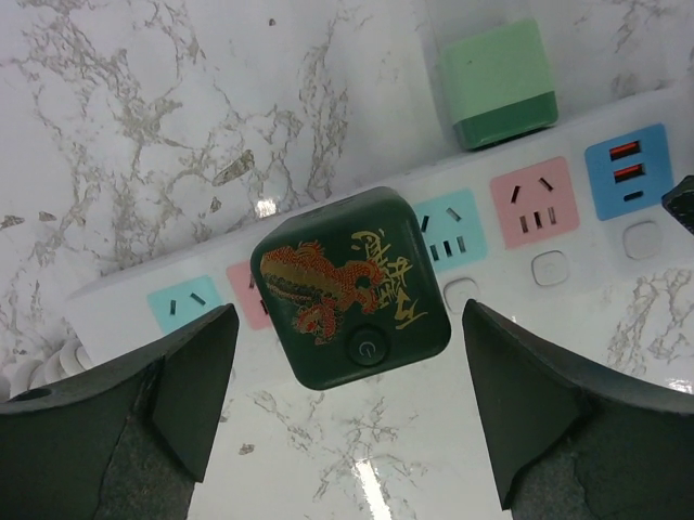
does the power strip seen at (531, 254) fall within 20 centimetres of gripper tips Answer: Yes
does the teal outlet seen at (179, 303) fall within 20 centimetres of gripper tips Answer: Yes
